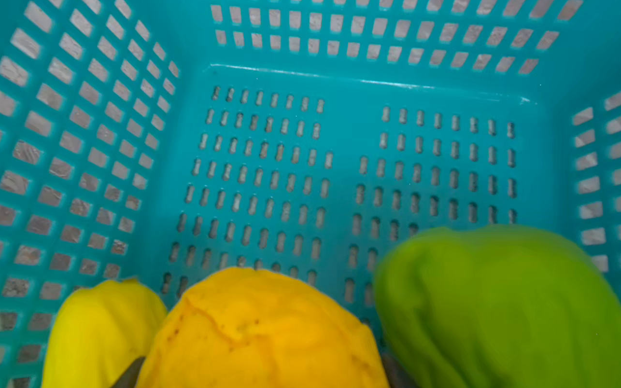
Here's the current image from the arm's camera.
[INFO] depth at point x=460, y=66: 18.1 cm
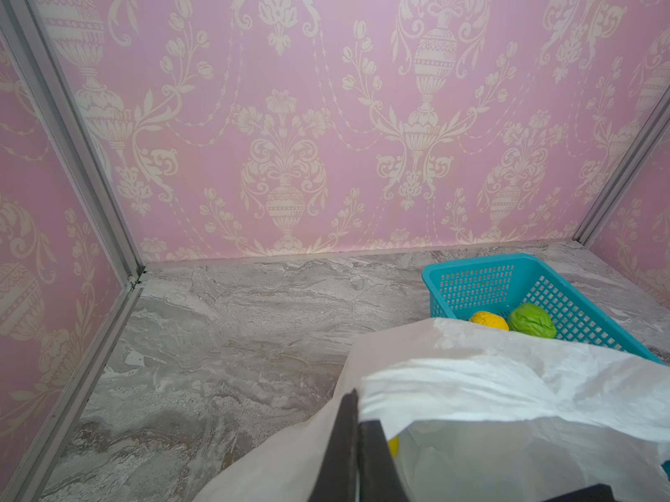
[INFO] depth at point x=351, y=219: 66.5 cm
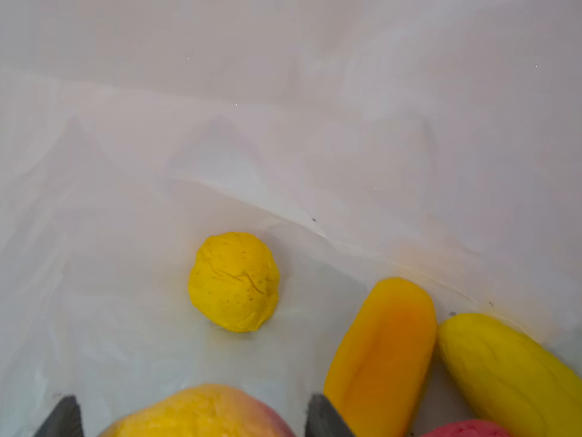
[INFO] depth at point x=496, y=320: 31.3 cm
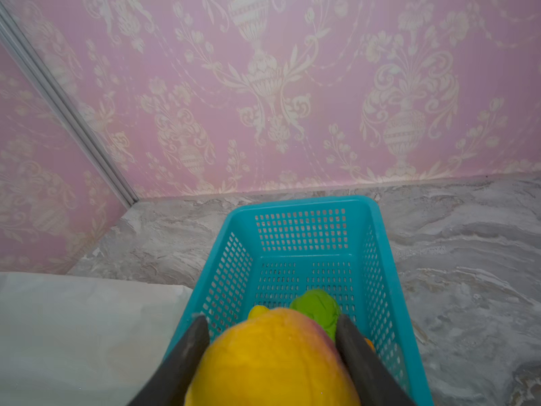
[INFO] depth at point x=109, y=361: 23.4 cm
